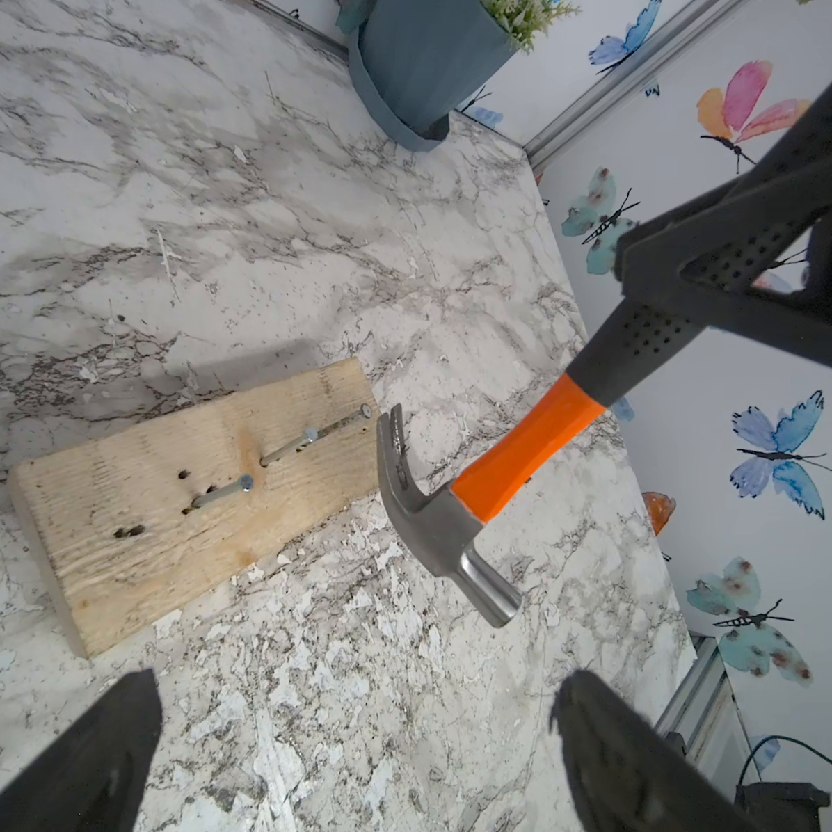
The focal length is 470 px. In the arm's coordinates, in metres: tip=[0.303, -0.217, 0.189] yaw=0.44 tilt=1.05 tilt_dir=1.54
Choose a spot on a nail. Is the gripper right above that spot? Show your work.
Nail: at (309, 436)
Spot straight below the gripper: (123, 665)
Gap right in the picture ≈ 0.070 m
Gap up in the picture ≈ 0.112 m
Picture right, in the arm's axes = (cos(yaw), sin(yaw)) = (cos(0.44), sin(0.44)) = (0.905, 0.426)
Picture up, in the arm's axes = (-sin(yaw), cos(yaw)) = (-0.426, 0.905)
Move = gap right · picture right + gap up · picture up = 0.070 · (0.905, 0.426) + 0.112 · (-0.426, 0.905) = (0.016, 0.131) m
New position = tip + move = (0.303, -0.217) + (0.016, 0.131) = (0.319, -0.086) m
Distance to move = √(0.016² + 0.131²) = 0.132 m
Lined up (within 0.02 m)? 0.132 ≥ 0.02, so no
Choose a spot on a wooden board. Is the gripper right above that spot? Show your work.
Wooden board: at (110, 485)
Spot straight below the gripper: (123, 665)
Gap right in the picture ≈ -0.028 m
Gap up in the picture ≈ 0.068 m
Picture right, in the arm's axes = (cos(yaw), sin(yaw)) = (cos(0.44), sin(0.44)) = (0.905, 0.426)
Picture up, in the arm's axes = (-sin(yaw), cos(yaw)) = (-0.426, 0.905)
Move = gap right · picture right + gap up · picture up = -0.028 · (0.905, 0.426) + 0.068 · (-0.426, 0.905) = (-0.054, 0.050) m
New position = tip + move = (0.303, -0.217) + (-0.054, 0.050) = (0.249, -0.167) m
Distance to move = √((-0.054)² + 0.050²) = 0.074 m
Lined up (within 0.02 m)? 0.074 ≥ 0.02, so no
